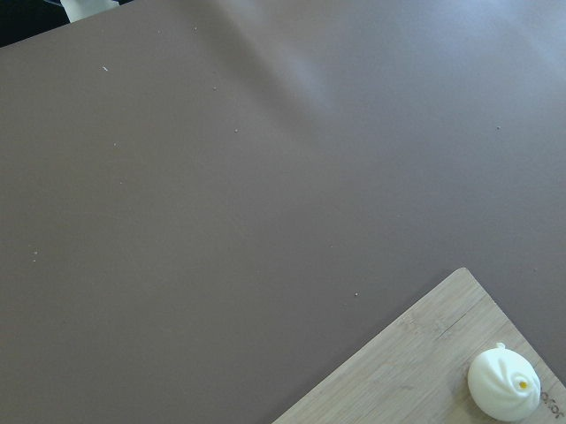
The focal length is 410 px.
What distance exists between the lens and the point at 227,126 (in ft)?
1.447

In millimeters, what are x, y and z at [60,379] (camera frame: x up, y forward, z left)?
(-136, 337, 183)

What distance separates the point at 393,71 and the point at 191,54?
0.241 metres

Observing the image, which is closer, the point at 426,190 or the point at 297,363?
the point at 297,363

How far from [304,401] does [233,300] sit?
0.106 metres

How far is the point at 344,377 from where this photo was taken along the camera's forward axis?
0.355 m

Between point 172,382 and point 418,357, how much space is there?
21.6 centimetres

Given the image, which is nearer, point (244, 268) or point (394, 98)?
point (244, 268)

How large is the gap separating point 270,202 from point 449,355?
0.724 feet

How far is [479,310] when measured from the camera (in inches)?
15.49

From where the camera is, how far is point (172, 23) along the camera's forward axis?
0.478 m

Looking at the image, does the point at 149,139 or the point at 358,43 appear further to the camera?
the point at 358,43

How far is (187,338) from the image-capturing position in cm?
36.2

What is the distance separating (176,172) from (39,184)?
128mm

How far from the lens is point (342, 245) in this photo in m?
0.413

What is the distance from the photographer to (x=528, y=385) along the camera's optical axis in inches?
13.22

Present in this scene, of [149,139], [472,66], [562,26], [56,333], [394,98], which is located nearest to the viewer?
[56,333]

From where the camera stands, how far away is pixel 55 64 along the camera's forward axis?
1.438 feet

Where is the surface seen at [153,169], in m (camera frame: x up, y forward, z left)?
(0.045, 0.412, 0.130)

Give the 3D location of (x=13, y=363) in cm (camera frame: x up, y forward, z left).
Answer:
(-12.3, 33.6, 22.2)

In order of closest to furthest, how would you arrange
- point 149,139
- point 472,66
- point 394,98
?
point 149,139, point 394,98, point 472,66

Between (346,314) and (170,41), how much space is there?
1.172 ft

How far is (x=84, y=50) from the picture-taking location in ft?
1.473
